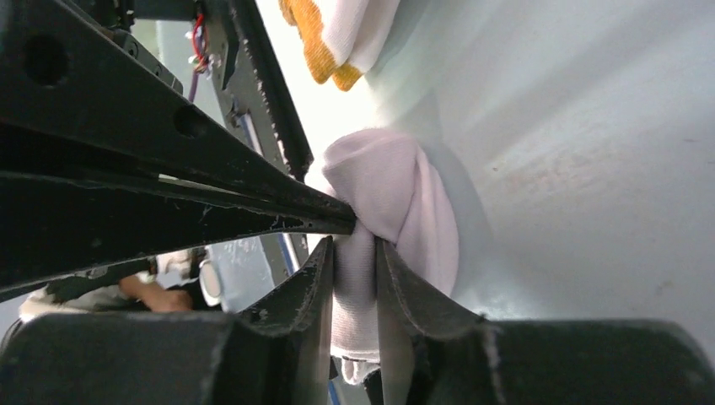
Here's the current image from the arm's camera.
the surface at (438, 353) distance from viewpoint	42 millimeters
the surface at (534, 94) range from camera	100 millimeters
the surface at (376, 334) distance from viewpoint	139 millimeters
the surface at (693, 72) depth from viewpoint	71 millimeters
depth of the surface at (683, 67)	72 millimeters
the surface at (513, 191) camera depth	111 millimeters
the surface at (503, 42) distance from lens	104 millimeters
